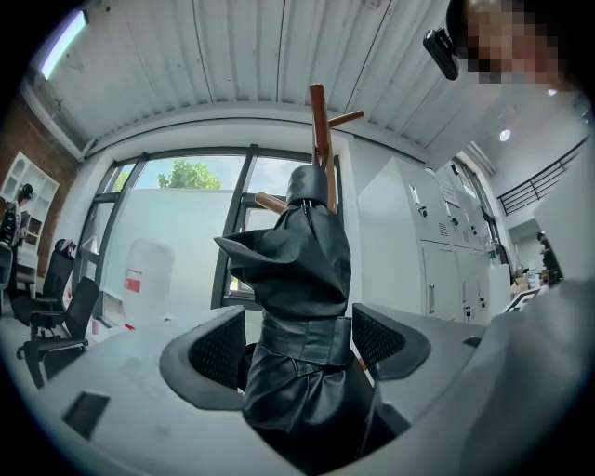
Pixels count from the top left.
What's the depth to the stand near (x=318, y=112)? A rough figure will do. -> Roughly 0.14 m.
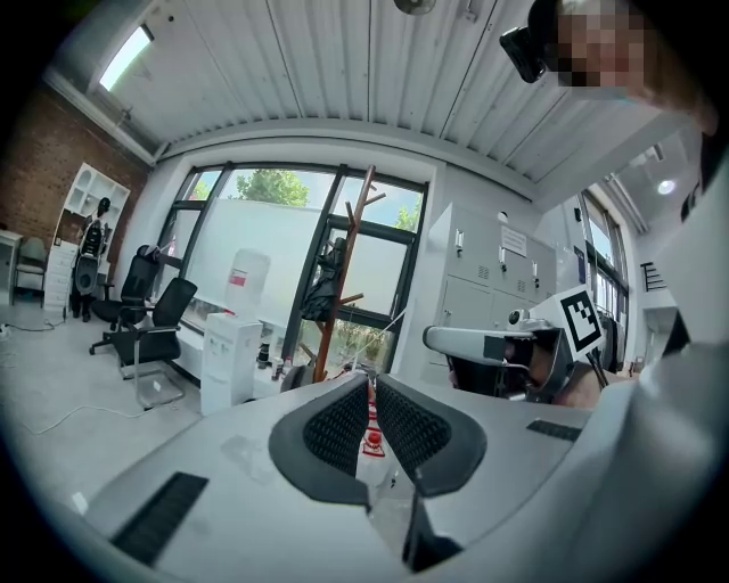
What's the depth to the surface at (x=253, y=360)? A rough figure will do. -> Roughly 1.08 m.
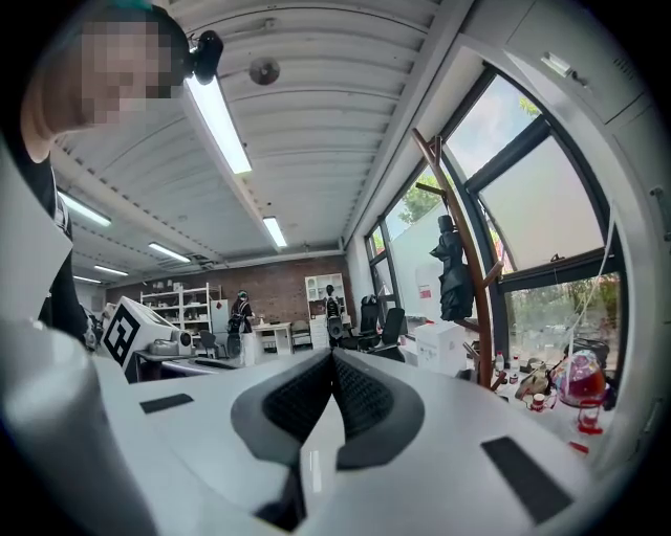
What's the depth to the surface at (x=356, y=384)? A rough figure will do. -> Roughly 0.08 m.
